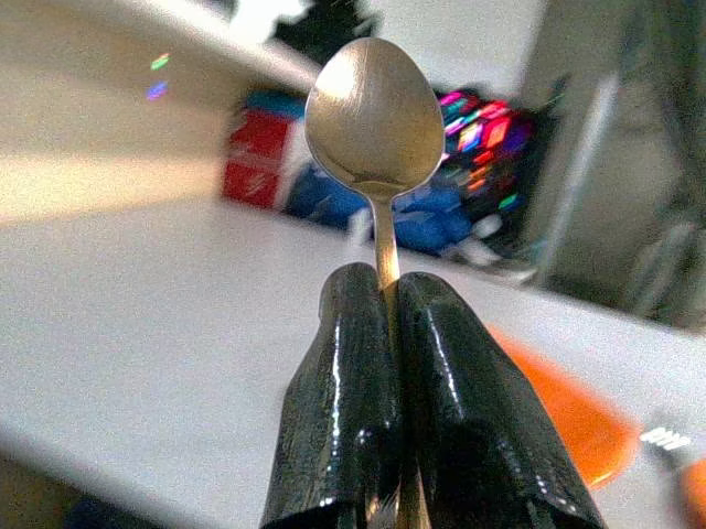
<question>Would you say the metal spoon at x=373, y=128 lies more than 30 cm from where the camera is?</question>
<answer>no</answer>
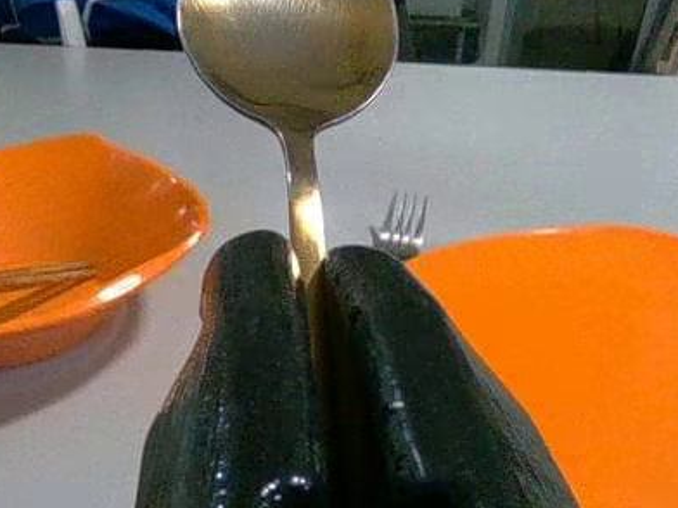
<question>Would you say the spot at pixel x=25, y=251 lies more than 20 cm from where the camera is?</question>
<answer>yes</answer>
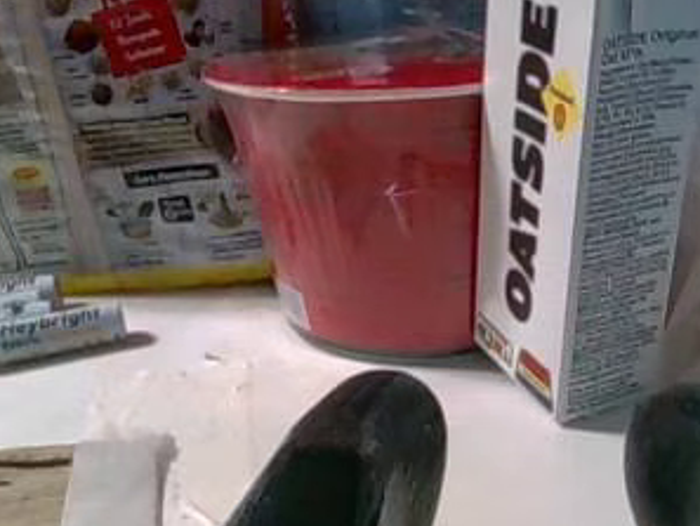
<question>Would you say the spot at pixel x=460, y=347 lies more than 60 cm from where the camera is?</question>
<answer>no</answer>
